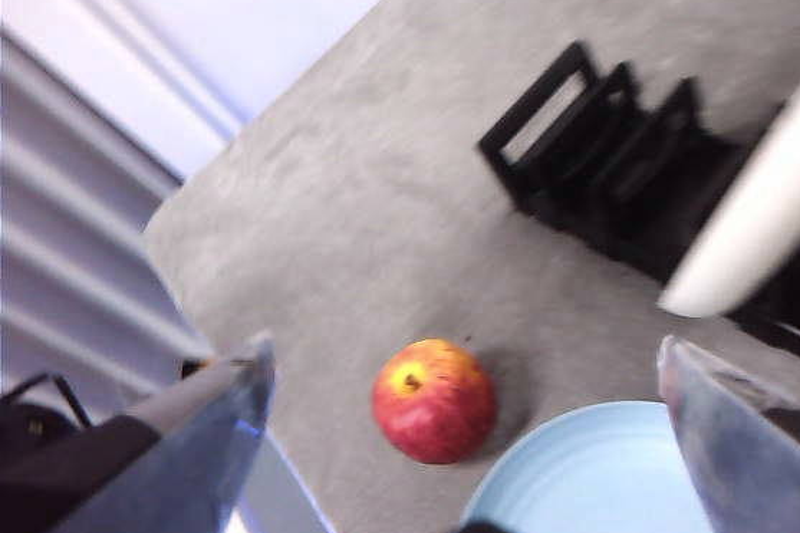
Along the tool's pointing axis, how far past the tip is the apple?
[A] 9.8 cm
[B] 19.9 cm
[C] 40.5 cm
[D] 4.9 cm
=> [B]
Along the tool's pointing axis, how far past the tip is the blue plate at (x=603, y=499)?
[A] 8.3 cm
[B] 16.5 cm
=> [B]
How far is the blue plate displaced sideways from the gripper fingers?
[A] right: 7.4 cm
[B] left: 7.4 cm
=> [A]
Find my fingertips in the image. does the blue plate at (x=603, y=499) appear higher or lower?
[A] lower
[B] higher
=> [A]
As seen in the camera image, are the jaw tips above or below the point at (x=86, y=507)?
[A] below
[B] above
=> [B]
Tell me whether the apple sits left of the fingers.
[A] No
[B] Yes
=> [B]
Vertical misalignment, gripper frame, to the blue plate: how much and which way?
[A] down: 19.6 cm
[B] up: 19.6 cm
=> [A]
